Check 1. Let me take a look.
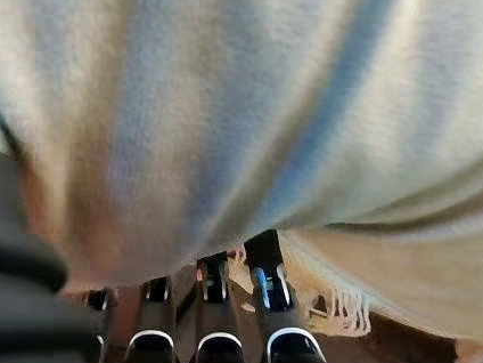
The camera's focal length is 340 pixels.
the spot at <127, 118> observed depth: 7.1 centimeters
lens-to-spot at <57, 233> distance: 7.4 centimeters
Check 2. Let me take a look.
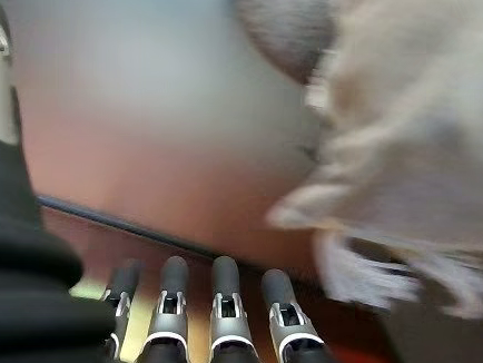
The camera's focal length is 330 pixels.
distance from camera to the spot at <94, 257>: 73.9 centimeters
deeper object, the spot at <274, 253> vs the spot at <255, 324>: the spot at <274, 253>
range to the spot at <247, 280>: 91.4 centimeters
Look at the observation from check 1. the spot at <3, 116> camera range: 6.0 centimeters
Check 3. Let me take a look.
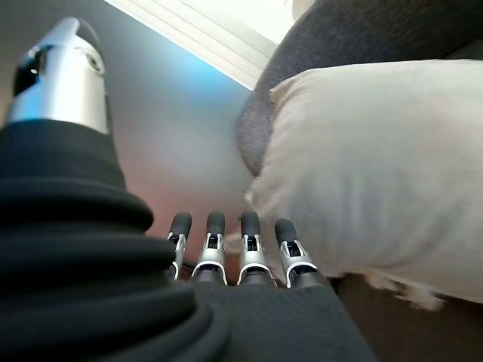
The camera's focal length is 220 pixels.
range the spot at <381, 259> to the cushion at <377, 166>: 11.5 centimeters
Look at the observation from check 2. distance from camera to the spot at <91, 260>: 72.9 centimeters
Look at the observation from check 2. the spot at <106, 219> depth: 86.2 centimeters
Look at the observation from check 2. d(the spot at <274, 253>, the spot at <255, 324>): 26.7 centimeters
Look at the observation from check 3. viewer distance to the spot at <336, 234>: 27.6 centimeters
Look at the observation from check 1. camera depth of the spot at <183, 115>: 7.2 centimeters
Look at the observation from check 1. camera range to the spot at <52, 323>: 5.0 centimeters
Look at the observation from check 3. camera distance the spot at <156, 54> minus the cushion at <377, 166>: 58.2 centimeters
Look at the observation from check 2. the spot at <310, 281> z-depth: 101.5 centimeters
